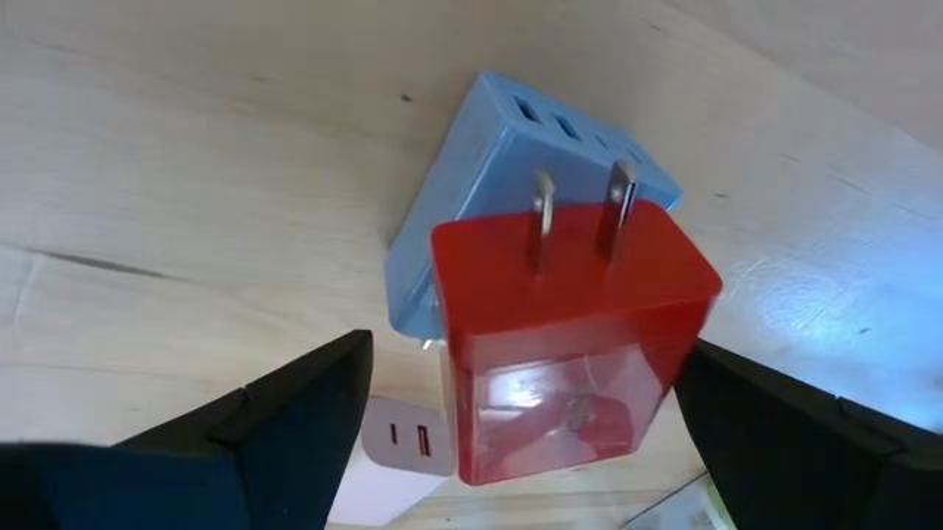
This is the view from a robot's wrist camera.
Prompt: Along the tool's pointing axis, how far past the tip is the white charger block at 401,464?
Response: 4cm

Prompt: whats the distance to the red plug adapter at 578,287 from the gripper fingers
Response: 4cm

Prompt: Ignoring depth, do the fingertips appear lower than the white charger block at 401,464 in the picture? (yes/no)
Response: no

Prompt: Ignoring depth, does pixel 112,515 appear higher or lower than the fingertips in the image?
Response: lower

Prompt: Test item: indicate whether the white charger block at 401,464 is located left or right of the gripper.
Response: left

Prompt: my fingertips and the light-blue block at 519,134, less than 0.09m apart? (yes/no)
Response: yes

